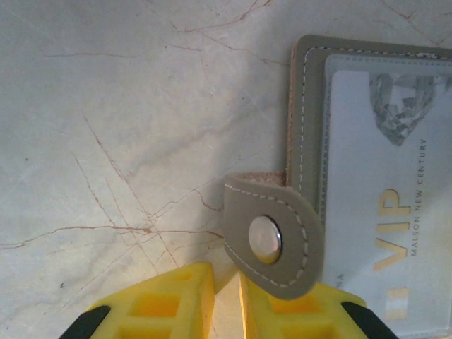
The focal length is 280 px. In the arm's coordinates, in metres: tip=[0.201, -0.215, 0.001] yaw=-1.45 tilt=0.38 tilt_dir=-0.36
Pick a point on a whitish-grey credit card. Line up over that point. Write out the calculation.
Whitish-grey credit card: pixel (385, 208)
Spot straight below the gripper: (224, 275)
Gap right in the image: about 0.051 m
Gap up in the image: about 0.023 m
Image right, in the arm's axes = (cos(yaw), sin(yaw)) = (cos(-1.45), sin(-1.45)) = (0.121, -0.993)
Image up, in the arm's axes = (-sin(yaw), cos(yaw)) = (0.993, 0.121)
Move = gap right * image right + gap up * image up = 0.051 * (0.121, -0.993) + 0.023 * (0.993, 0.121) = (0.029, -0.048) m
Target = tip + move = (0.201, -0.215) + (0.029, -0.048) = (0.230, -0.263) m
Distance to move = sqrt(0.029^2 + (-0.048)^2) = 0.056 m
Lined up already (within 0.02 m)? 0.056 >= 0.02, so no
